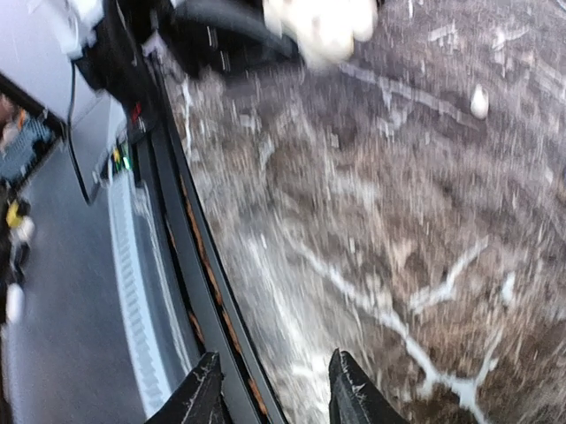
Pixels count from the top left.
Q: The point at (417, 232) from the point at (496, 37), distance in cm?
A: 24.2
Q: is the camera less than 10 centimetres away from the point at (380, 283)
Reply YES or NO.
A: NO.
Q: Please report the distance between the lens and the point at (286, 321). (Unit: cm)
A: 20.6
